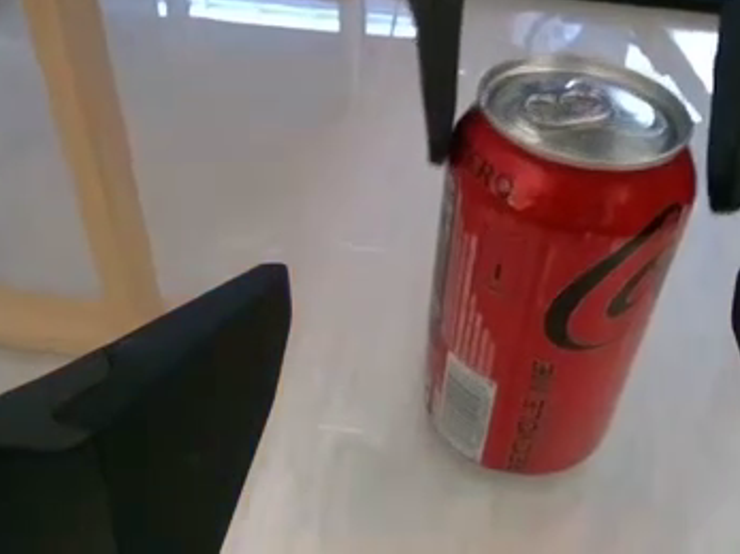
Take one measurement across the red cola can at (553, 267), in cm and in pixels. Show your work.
True size ≈ 12.3 cm
Opposite edges: (513, 470), (595, 62)
Size in the image = sqrt((595 - 513)^2 + (470 - 62)^2) = 416 px
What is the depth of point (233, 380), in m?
0.085
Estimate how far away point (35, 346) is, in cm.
24.8
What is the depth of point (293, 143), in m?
0.370
